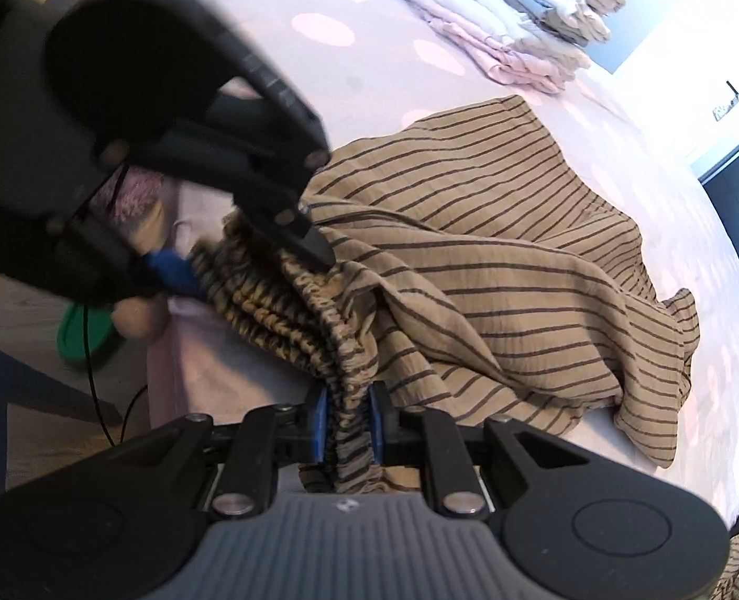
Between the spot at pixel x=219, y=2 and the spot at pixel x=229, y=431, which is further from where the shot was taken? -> The spot at pixel x=219, y=2.
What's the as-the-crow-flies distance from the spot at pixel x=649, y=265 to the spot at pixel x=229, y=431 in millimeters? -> 517 mm.
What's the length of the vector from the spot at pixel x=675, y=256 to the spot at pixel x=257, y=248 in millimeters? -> 640 mm.
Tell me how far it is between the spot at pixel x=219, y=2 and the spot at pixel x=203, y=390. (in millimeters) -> 421 mm.
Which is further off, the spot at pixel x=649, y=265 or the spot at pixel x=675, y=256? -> The spot at pixel x=675, y=256.
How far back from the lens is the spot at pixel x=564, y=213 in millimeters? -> 351 mm.
